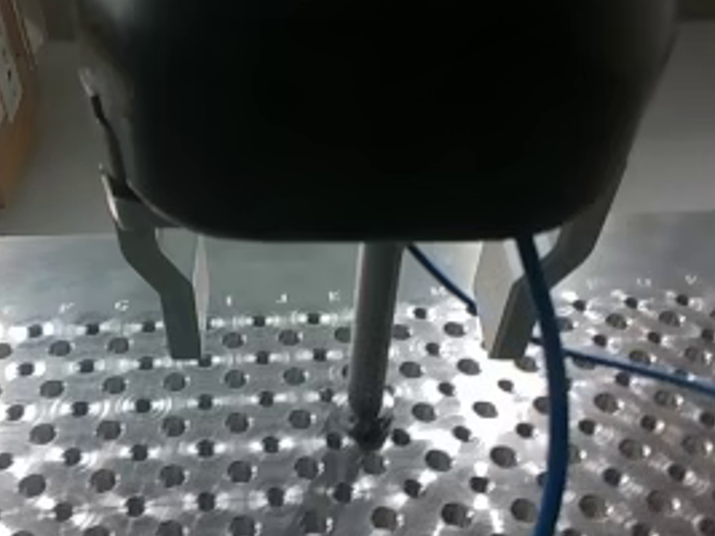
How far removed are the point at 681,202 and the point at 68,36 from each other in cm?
164.5

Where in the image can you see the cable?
[558,411]

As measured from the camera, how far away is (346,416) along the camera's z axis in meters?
0.255

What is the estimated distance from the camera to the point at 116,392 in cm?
26.4

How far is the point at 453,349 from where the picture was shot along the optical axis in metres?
0.289

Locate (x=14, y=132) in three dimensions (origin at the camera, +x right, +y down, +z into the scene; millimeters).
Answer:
(-691, -274, 1611)

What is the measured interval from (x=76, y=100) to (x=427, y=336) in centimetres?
185.3

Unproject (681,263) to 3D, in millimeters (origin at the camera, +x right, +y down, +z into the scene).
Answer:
(129, -1, 340)

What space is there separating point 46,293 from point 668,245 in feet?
0.822

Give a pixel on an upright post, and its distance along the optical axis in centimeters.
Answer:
(373, 330), 23.3 centimeters

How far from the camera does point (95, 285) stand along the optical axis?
305mm

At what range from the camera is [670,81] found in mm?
2205

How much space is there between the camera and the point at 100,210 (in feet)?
5.149

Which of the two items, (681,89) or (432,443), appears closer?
(432,443)

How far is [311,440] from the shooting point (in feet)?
0.816

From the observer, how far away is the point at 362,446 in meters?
0.249

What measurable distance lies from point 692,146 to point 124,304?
1.852 meters

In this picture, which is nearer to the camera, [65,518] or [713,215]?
[65,518]

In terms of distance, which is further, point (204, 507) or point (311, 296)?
point (311, 296)
